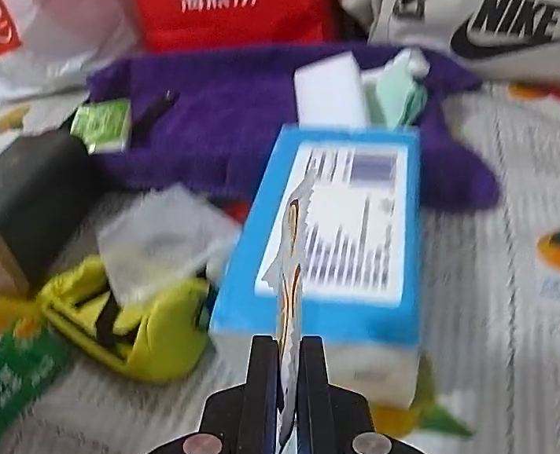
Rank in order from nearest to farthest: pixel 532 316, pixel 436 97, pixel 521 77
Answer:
1. pixel 532 316
2. pixel 436 97
3. pixel 521 77

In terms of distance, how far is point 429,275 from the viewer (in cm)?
27.7

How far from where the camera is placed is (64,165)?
12.98 inches

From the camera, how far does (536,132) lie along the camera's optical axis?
379mm

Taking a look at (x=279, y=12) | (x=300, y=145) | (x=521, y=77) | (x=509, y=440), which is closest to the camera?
(x=509, y=440)

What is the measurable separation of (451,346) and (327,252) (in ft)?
0.285

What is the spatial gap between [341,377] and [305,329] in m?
0.033

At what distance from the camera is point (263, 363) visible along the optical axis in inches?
4.14

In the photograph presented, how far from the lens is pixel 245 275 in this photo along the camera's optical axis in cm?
21.8

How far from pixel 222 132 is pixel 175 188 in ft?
0.310

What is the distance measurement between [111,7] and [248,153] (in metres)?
0.356

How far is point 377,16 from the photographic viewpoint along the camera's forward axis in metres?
0.477

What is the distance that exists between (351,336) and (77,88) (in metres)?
0.539

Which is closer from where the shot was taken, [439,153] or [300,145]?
[300,145]

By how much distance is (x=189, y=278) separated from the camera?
0.263 m

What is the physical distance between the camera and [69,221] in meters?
0.341

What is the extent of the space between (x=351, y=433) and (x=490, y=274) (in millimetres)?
218

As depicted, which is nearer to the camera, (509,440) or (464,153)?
(509,440)

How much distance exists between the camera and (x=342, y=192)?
0.250 m

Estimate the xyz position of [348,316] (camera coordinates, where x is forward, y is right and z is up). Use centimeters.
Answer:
(19.4, 2.8, -3.6)

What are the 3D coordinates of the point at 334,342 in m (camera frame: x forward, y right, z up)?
(0.188, 0.022, -0.046)

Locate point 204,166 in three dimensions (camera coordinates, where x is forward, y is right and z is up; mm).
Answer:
(342, -54, 44)

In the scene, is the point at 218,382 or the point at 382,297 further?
the point at 218,382
